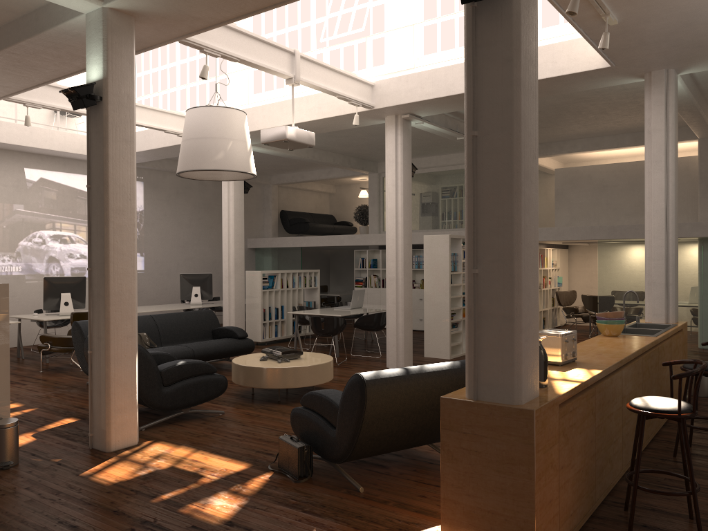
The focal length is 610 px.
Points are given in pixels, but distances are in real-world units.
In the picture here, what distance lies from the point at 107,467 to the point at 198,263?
14.4 m

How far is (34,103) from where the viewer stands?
1108 cm

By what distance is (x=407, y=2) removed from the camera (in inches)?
484

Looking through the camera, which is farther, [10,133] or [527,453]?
[10,133]

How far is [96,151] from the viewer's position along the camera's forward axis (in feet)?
22.8

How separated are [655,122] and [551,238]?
666cm

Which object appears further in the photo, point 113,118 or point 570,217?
point 570,217

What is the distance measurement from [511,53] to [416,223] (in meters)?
15.3

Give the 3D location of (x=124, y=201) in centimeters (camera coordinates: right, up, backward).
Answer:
(-264, 73, -703)

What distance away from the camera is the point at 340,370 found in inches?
470

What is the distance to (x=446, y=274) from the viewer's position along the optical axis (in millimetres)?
13302

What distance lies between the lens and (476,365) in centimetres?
423

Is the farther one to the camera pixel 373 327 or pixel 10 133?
pixel 10 133

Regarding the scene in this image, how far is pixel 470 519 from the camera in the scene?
424cm

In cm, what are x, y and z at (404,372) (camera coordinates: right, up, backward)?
(47, -99, -570)

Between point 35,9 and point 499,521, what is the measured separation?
7869mm

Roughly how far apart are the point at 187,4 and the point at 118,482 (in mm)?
5094

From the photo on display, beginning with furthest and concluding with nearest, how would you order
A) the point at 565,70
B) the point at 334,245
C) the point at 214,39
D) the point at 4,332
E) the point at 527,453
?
the point at 334,245
the point at 565,70
the point at 214,39
the point at 4,332
the point at 527,453

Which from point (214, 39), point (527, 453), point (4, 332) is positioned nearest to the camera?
point (527, 453)

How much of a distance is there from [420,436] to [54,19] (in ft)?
21.3

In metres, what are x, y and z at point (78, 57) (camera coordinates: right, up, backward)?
(-3.83, 2.90, -8.52)

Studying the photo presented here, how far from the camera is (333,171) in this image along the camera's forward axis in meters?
21.0

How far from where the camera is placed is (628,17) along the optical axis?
23.8 feet
